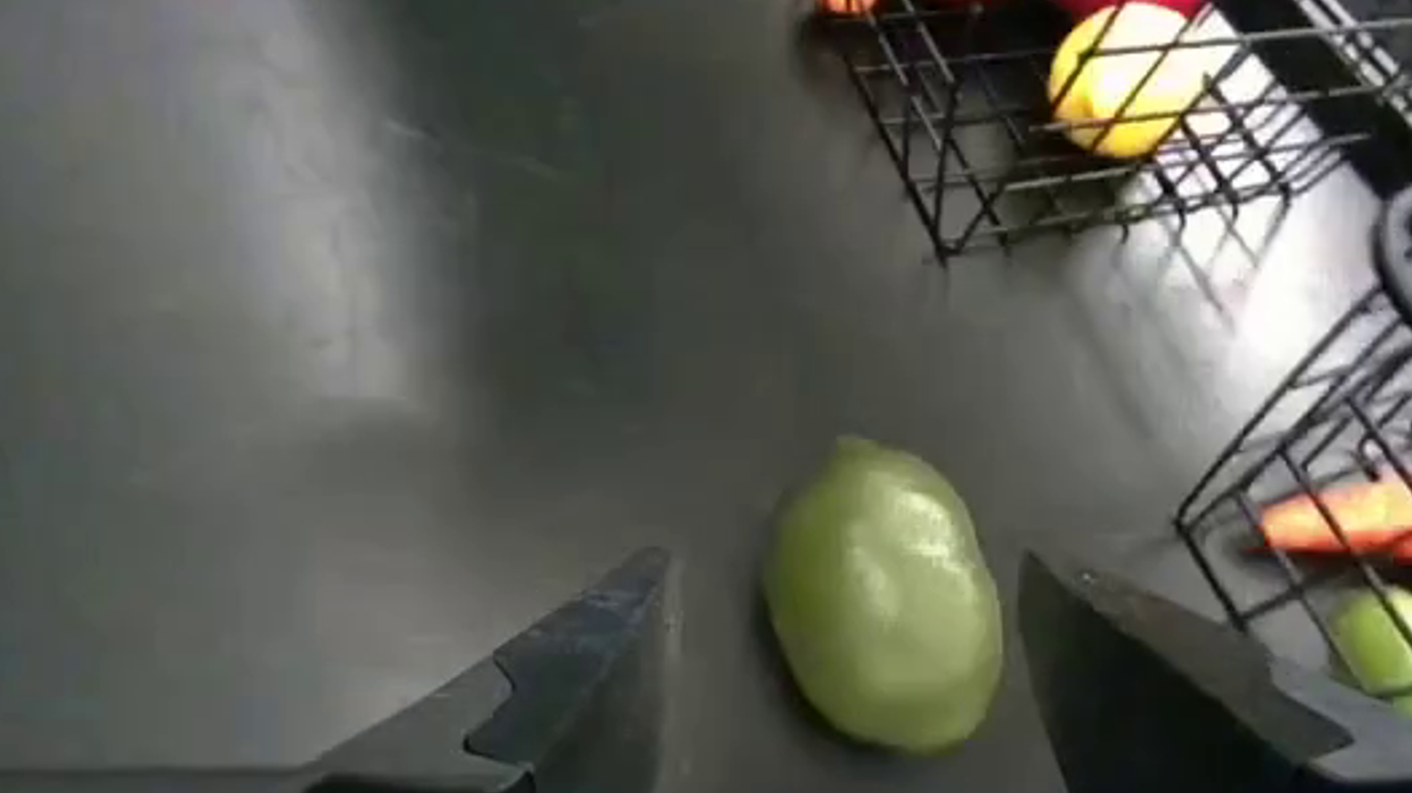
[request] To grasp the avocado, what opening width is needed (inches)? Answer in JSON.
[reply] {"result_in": 2.1}
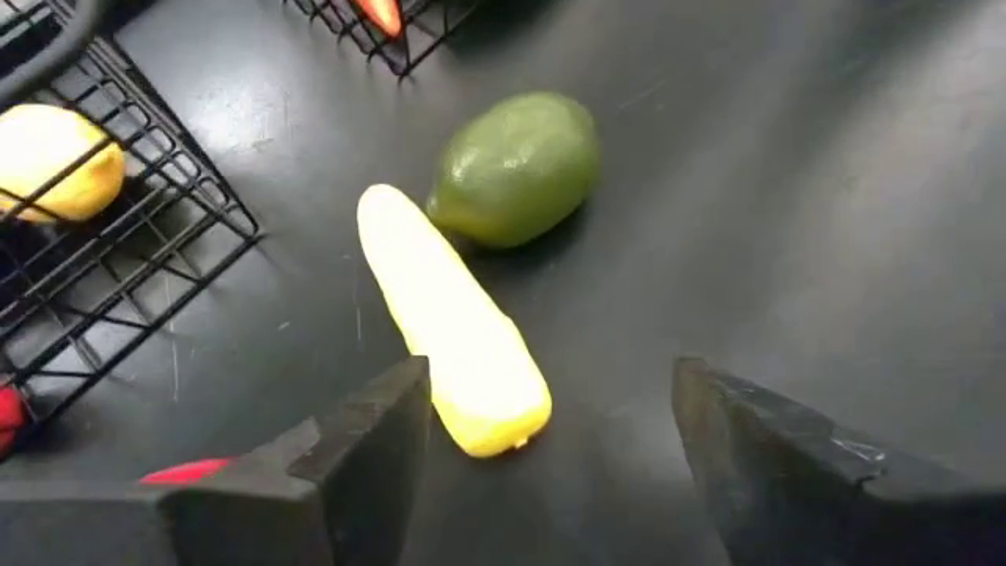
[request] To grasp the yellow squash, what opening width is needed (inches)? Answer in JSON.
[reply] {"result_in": 1.3}
